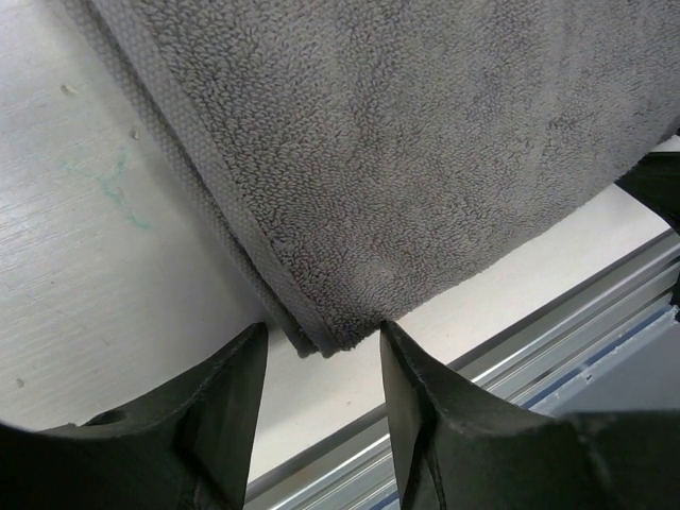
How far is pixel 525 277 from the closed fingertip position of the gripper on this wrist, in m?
0.118

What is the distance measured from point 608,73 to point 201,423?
0.155 metres

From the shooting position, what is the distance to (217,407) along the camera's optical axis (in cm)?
8.6

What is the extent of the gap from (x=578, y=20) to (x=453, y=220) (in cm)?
6.8

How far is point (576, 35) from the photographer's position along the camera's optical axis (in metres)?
0.121

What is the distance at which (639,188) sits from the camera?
0.559 feet

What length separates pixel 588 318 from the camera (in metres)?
0.259

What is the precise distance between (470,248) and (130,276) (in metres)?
0.110

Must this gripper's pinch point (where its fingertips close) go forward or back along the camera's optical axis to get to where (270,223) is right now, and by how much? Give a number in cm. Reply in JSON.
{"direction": "back", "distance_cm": 3.7}

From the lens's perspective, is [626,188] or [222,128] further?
[626,188]

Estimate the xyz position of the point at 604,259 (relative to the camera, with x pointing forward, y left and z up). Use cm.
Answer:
(23.8, -14.9, -0.1)

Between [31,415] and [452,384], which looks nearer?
[452,384]

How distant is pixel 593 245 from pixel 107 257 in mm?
230

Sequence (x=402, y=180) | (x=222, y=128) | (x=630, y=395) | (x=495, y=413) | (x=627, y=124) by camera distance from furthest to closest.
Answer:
1. (x=630, y=395)
2. (x=627, y=124)
3. (x=402, y=180)
4. (x=222, y=128)
5. (x=495, y=413)

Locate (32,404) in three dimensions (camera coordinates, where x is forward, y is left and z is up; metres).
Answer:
(0.125, 0.096, -0.045)

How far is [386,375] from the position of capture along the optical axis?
0.130m

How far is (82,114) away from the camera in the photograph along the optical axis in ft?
0.315

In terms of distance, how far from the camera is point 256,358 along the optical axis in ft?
0.414

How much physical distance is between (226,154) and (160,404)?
2.21 inches

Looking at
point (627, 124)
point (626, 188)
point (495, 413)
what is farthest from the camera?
point (626, 188)

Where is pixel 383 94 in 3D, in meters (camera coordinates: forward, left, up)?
(0.105, -0.009, 0.042)

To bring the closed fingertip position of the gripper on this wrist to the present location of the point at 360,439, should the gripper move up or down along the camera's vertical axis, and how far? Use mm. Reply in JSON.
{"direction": "down", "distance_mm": 69}

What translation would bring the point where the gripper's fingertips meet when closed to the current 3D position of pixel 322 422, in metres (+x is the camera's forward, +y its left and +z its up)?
(0.045, 0.003, -0.052)

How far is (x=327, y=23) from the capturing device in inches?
3.62

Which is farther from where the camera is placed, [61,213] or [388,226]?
[388,226]

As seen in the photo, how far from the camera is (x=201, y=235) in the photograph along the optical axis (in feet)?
0.404

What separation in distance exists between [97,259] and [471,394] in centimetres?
10.2
